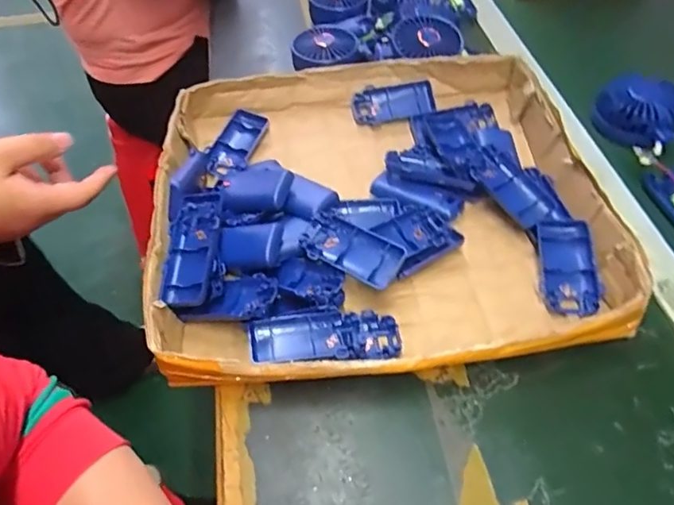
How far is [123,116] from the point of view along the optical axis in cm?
104.7

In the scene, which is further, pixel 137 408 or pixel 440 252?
pixel 137 408

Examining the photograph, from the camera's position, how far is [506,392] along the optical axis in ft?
1.414

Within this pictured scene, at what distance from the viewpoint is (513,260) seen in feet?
1.680

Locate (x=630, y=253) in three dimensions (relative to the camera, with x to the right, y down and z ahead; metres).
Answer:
(0.240, 0.001, 0.440)

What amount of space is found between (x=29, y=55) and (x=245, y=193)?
2.028 m

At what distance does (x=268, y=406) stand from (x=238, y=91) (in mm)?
368

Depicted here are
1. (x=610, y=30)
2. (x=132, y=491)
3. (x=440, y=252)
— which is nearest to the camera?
(x=132, y=491)

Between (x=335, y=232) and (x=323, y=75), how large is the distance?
0.234 meters

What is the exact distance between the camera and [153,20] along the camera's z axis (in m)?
0.853

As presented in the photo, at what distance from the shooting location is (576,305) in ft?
1.527

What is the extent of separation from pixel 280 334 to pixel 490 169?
275 millimetres

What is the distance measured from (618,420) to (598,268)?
0.425 ft

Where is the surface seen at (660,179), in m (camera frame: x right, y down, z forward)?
(0.336, -0.077, 0.563)

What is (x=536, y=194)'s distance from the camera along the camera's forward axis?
1.721 ft

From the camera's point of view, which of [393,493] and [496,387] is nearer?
[393,493]

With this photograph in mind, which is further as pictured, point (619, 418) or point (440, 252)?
point (440, 252)

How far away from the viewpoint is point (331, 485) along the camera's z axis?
38.7cm

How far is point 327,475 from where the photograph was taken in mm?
391

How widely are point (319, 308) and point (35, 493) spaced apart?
0.788 ft

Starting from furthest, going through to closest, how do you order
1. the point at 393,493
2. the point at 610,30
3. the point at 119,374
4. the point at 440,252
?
the point at 119,374 > the point at 610,30 > the point at 440,252 > the point at 393,493

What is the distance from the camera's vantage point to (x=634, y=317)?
42.4 cm

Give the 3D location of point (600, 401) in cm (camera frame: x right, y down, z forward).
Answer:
(20.8, 11.8, 42.5)
